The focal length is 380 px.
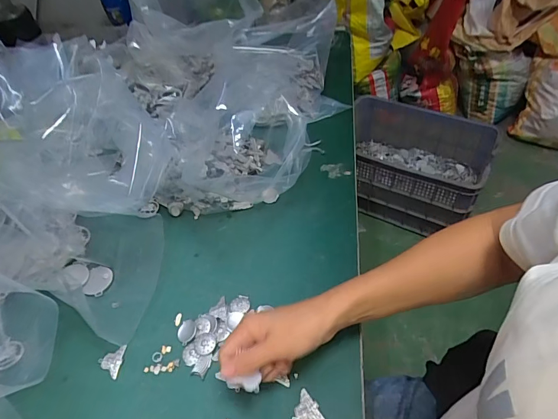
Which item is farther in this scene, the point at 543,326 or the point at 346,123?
the point at 346,123

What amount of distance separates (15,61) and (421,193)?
1138mm

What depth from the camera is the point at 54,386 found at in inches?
16.17

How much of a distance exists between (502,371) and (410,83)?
176.7 centimetres

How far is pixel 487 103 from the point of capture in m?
1.728

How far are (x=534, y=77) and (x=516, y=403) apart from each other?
5.937ft

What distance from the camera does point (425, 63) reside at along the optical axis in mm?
1678

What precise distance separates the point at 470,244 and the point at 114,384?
395 millimetres

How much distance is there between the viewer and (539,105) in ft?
5.185

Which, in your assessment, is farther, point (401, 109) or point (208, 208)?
point (401, 109)

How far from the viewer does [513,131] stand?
5.755 ft

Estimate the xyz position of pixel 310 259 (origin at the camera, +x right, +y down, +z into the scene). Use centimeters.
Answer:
(4.1, 6.4, 49.4)

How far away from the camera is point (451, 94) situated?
1.794 metres

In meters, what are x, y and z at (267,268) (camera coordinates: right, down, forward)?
(-0.015, 0.075, 0.487)

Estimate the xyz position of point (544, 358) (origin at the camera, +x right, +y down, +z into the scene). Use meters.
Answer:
(0.146, 0.082, 0.211)

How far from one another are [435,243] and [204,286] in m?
0.274

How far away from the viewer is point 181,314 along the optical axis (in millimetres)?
453

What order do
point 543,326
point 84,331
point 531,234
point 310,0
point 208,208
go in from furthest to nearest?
point 310,0
point 208,208
point 84,331
point 531,234
point 543,326

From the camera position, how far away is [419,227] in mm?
1411

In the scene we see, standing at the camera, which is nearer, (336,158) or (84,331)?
(84,331)

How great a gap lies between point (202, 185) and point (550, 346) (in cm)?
43.4

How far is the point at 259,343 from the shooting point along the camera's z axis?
34.3cm

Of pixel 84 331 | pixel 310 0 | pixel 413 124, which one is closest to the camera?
pixel 84 331
